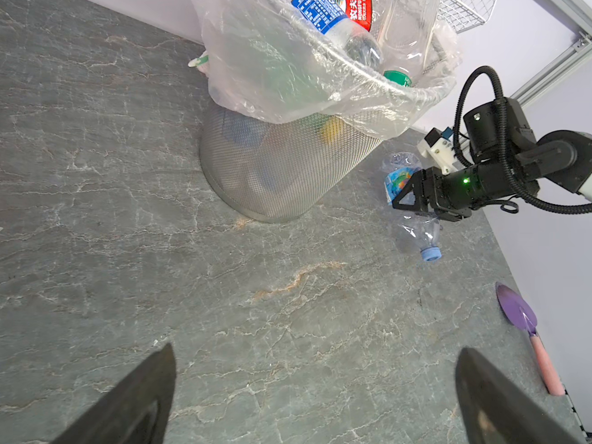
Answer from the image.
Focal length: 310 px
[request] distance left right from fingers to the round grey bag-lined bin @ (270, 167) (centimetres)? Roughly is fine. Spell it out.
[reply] Four centimetres left.
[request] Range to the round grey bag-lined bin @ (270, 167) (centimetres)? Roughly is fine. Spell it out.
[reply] Thirty-seven centimetres.
